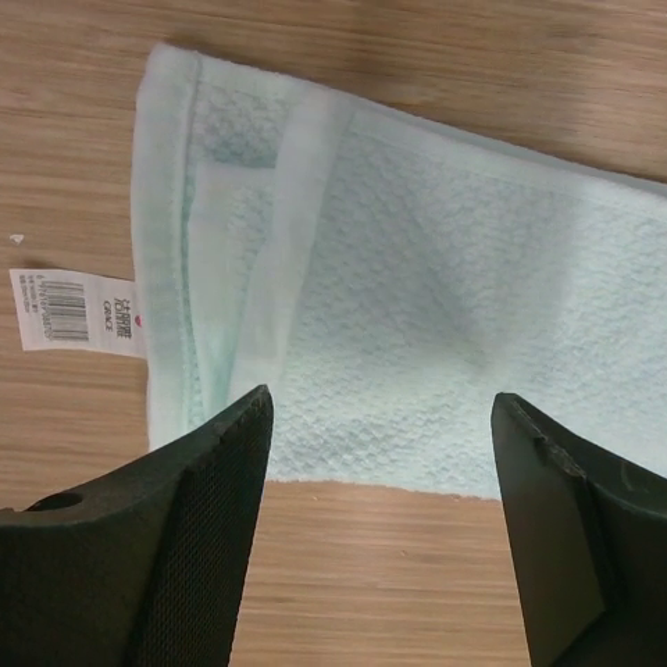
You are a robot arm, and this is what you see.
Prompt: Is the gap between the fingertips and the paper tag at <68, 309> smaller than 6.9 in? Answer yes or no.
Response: yes

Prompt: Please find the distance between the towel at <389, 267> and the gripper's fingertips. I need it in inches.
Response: 1.6

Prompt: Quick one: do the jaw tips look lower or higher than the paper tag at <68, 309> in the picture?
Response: lower

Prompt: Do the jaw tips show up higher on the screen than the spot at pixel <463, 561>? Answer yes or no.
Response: yes

